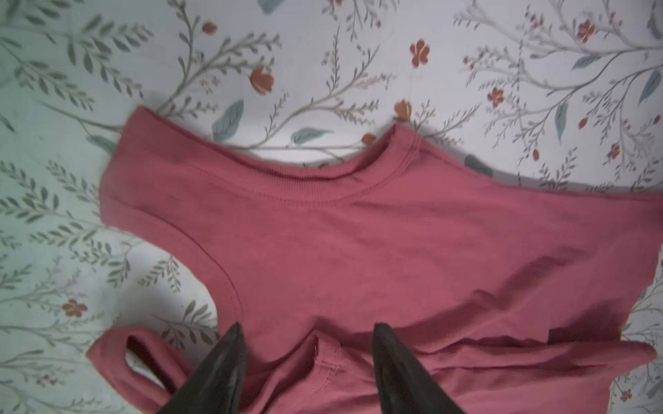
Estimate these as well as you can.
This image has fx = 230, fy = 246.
The distance separating the ribbed cloth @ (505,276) from the fingertips is 8.7 inches.
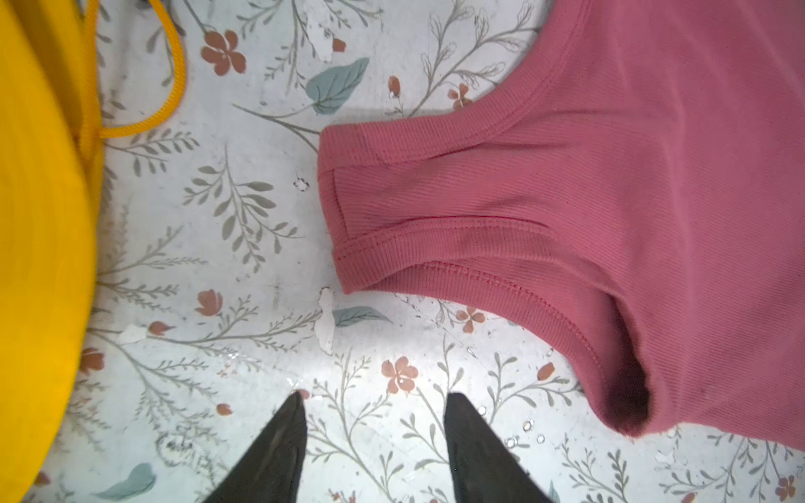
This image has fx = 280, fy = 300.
The distance separating the yellow cloth hat from the fingertips is 5.9 inches.
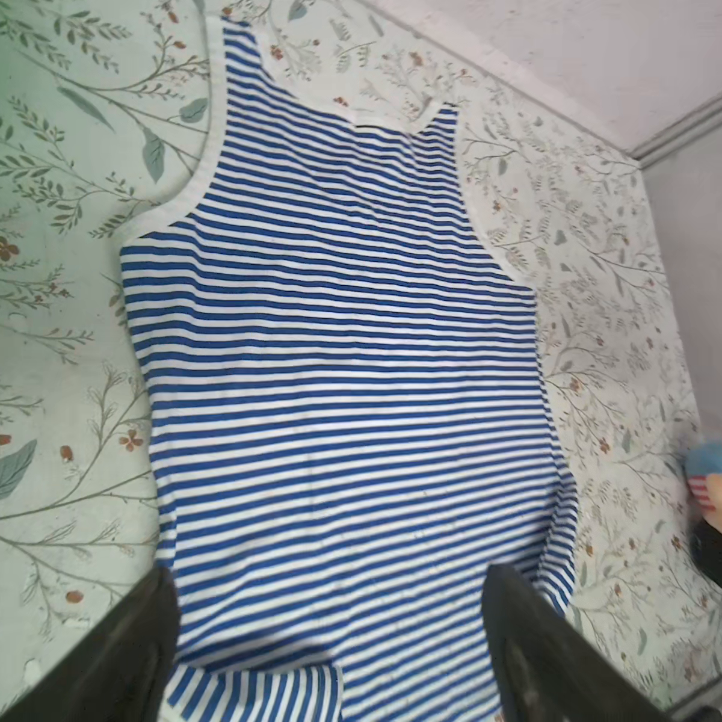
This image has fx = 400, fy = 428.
The distance separating the striped cloth @ (360,467) from the fingertips is 8.4 inches.
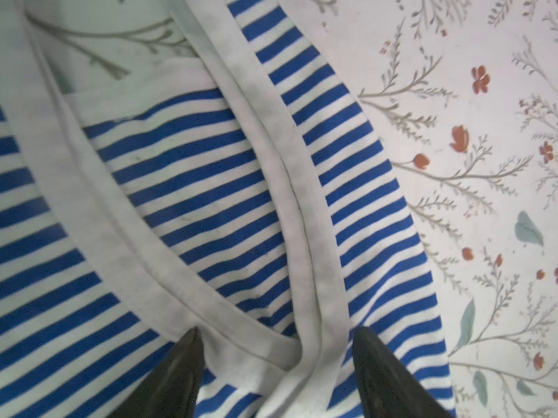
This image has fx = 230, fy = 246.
The distance separating the striped cloth @ (62,351) from the fingertips is 2.9 inches.
